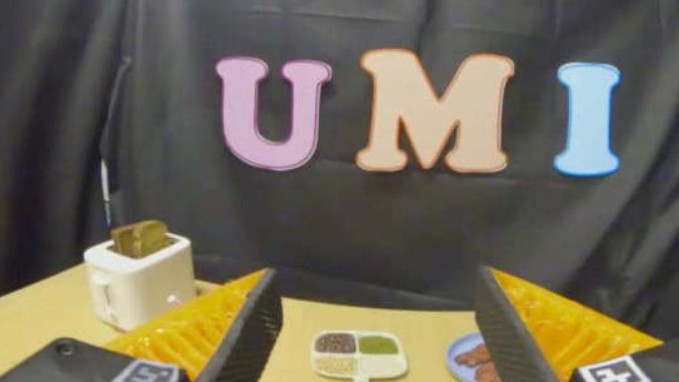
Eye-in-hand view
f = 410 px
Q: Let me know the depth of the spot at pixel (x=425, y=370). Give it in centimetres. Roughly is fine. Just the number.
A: 62
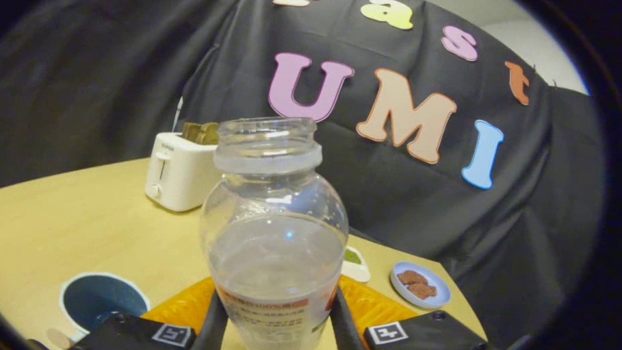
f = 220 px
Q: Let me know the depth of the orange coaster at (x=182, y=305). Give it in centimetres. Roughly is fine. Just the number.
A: 8
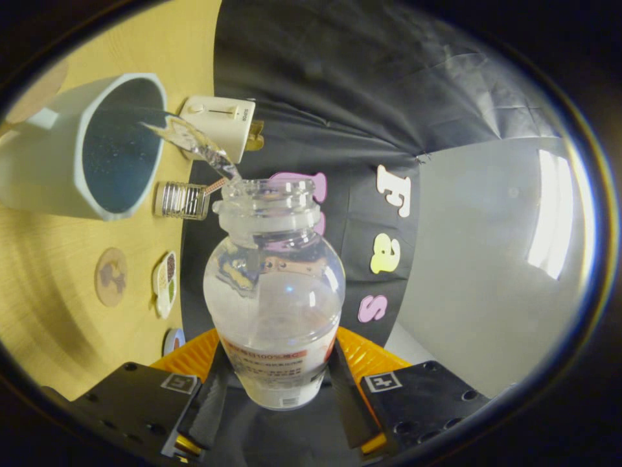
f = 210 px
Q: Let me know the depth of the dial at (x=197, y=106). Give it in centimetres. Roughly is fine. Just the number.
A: 30
